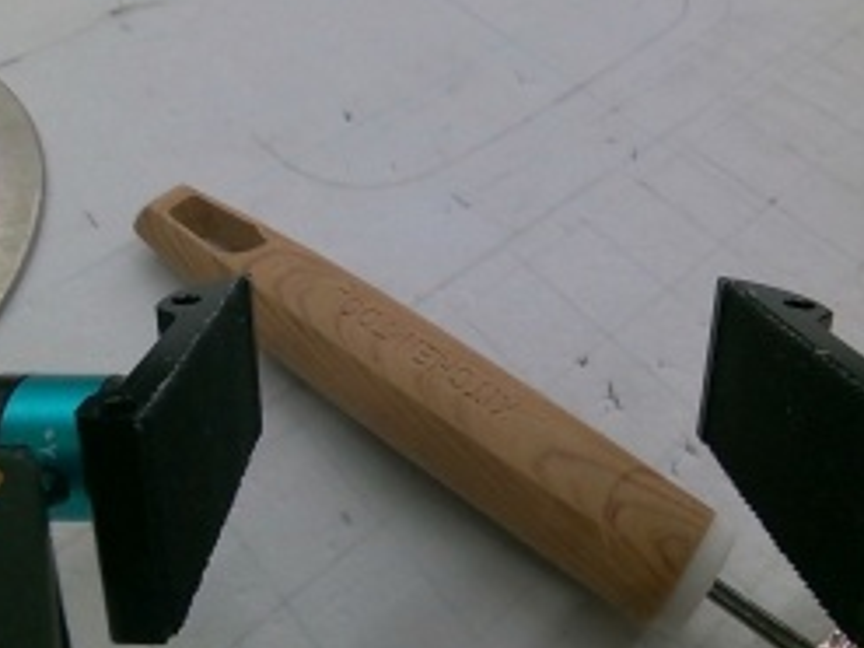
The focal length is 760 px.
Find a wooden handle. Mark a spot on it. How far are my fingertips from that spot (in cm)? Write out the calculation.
Where the fingertips would meet: at (474, 344), depth ≈ 11.4 cm
Wooden handle: at (529, 464), depth ≈ 11.5 cm
Ahead = object depth - fingertip depth = 11.5 - 11.4 = 0.1 cm
Right of the fingertips ≈ 0.9 cm
Down from the fingertips ≈ 1.8 cm
Straight-line distance = √(ahead² + right² + down²) = √(0.1² + 0.9² + 1.8²) = 2.0 cm
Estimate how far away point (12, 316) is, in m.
0.150
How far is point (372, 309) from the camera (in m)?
0.133
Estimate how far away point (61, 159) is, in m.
0.176
